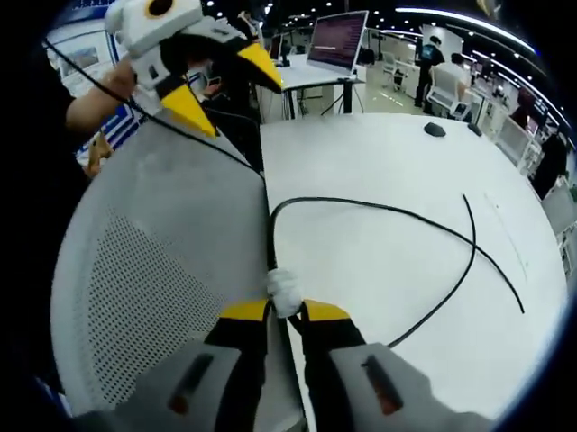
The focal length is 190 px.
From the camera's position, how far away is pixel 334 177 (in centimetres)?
37.6

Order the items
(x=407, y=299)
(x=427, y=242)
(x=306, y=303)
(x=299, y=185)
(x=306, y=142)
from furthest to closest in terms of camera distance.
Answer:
(x=306, y=142), (x=299, y=185), (x=427, y=242), (x=407, y=299), (x=306, y=303)

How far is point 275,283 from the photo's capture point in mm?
112

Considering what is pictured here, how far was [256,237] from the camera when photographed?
0.327m

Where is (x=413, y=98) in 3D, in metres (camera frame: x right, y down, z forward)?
(2.538, -2.429, 2.655)

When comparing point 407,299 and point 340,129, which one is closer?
point 407,299

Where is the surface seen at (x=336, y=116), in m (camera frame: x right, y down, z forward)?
(0.164, -0.344, 0.563)

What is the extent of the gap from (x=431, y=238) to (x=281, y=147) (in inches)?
15.88

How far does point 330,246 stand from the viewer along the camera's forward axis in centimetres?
28.6

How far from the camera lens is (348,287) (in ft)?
0.799

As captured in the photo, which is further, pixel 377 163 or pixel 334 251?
pixel 377 163

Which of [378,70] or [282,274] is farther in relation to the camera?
[378,70]

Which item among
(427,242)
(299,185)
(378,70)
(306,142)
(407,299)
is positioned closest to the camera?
(407,299)

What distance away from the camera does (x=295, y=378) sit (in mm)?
180

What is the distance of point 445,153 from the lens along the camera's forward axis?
16.14 inches

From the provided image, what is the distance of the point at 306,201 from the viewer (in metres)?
0.347

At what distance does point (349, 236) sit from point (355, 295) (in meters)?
0.097

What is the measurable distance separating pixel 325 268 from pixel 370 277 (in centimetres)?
7.0

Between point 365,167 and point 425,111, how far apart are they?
339.2 cm

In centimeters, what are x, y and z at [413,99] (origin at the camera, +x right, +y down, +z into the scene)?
(257.9, -245.0, 270.8)

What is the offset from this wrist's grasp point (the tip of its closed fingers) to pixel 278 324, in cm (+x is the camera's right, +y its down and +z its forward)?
(-1.7, 8.1, 10.2)

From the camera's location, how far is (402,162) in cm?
39.1

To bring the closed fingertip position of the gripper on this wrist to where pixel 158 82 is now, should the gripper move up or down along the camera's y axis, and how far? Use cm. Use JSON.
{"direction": "up", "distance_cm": 16.1}

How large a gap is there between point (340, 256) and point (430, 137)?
558mm

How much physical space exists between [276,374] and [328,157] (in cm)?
43.0

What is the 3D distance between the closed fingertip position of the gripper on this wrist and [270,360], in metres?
0.134

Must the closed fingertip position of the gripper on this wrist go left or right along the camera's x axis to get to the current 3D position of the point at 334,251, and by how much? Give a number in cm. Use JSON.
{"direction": "right", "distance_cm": 6.6}
